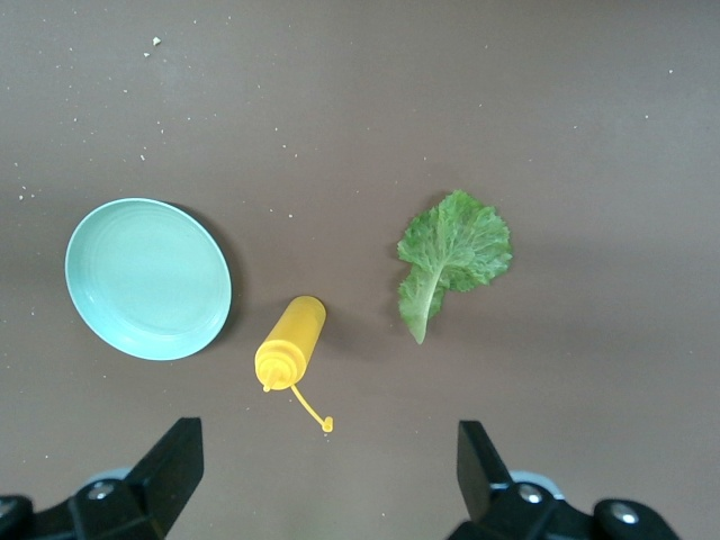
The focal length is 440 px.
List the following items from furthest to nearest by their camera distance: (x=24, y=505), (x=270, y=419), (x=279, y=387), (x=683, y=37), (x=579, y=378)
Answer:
1. (x=270, y=419)
2. (x=579, y=378)
3. (x=683, y=37)
4. (x=279, y=387)
5. (x=24, y=505)

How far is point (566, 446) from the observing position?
55.8 centimetres

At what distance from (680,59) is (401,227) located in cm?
32.4

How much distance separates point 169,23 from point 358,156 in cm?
23.9

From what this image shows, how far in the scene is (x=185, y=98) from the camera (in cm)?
46.8

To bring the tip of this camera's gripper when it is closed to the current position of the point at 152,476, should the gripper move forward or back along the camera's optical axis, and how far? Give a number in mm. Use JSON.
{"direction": "back", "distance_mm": 50}

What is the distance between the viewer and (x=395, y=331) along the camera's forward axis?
1.740ft

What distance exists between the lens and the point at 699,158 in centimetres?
45.4

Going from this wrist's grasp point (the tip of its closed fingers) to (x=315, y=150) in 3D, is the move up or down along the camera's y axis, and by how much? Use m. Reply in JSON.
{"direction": "up", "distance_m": 0.193}

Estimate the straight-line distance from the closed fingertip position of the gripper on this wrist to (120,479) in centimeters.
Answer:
7.4

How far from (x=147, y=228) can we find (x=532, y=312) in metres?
0.46

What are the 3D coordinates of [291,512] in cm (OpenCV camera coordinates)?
(-10.1, 34.3, 61.7)

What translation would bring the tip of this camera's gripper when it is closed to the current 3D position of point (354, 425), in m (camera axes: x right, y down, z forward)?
(0.000, 0.142, 0.406)

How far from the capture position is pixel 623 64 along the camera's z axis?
43.5cm

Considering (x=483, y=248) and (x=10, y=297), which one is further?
(x=10, y=297)

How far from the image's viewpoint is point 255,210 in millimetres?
498

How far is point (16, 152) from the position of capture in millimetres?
496

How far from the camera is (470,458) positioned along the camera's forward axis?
128 millimetres

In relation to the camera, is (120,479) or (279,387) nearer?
(120,479)

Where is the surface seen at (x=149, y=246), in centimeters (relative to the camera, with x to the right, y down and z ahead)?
(-25.3, -3.0, 51.2)

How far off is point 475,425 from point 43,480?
74.2 cm

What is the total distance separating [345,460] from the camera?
586mm

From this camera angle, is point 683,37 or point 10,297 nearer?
point 683,37

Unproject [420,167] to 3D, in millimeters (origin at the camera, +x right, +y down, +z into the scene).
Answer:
(62, -114, 475)

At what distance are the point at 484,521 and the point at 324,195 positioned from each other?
1.396ft

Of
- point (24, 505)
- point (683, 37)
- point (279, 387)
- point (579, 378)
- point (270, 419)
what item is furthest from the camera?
point (270, 419)

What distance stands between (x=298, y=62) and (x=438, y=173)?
188 millimetres
